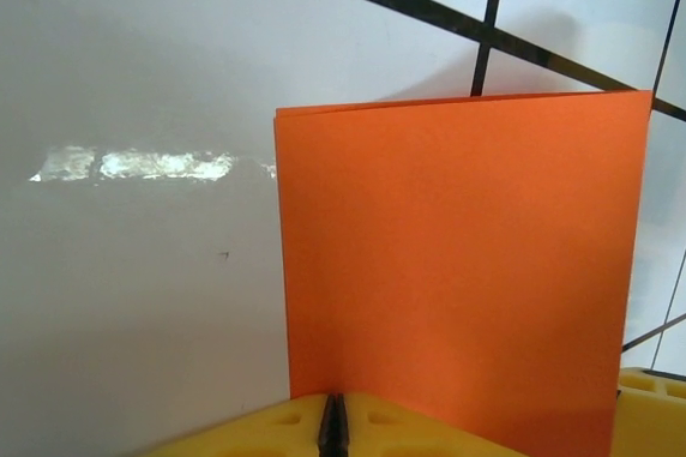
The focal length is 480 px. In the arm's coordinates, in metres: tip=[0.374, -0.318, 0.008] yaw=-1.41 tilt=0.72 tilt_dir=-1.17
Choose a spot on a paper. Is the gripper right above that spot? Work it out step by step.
Paper: at (461, 262)
Where the gripper would land: (331, 411)
Offset right in the image ≈ 0.027 m
Offset up in the image ≈ 0.027 m
Image right, in the arm's axes = (cos(yaw), sin(yaw)) = (cos(-1.41), sin(-1.41)) = (0.160, -0.987)
Image up, in the arm's axes = (-sin(yaw), cos(yaw)) = (0.987, 0.160)
Move = offset right × image right + offset up × image up = 0.027 × (0.160, -0.987) + 0.027 × (0.987, 0.160) = (0.031, -0.022) m
Goal = tip + move = (0.374, -0.318) + (0.031, -0.022) = (0.405, -0.340) m
Distance to move = √(0.031² + (-0.022)²) = 0.038 m
Lined up (within 0.02 m)? 0.038 ≥ 0.02, so no
